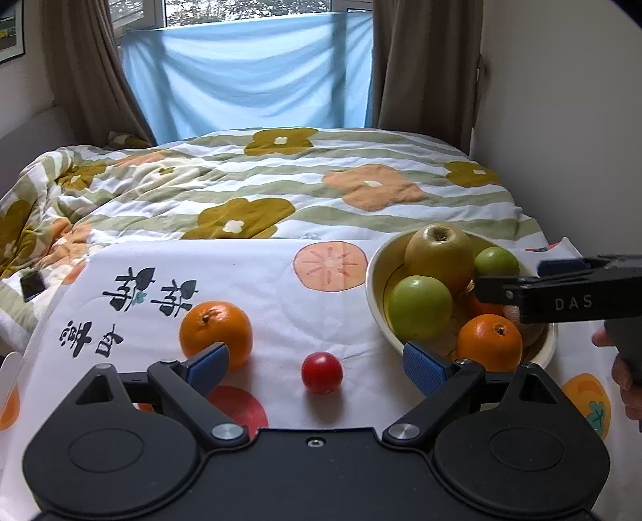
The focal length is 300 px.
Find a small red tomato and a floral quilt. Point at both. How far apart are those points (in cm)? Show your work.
Small red tomato: at (322, 373), depth ≈ 21.3 cm
Floral quilt: at (275, 183), depth ≈ 82.0 cm
Difference in the image plane ≈ 36.0 cm
Depth difference = 82.0 − 21.3 = 60.7 cm
Straight-line distance = √(difference in the image plane² + depth difference²) = √(36.0² + 60.7²) = 70.6 cm
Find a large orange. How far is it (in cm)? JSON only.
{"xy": [215, 321], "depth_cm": 21.5}
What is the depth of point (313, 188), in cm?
81.3
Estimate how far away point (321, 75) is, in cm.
125.8
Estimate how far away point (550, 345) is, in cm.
20.4
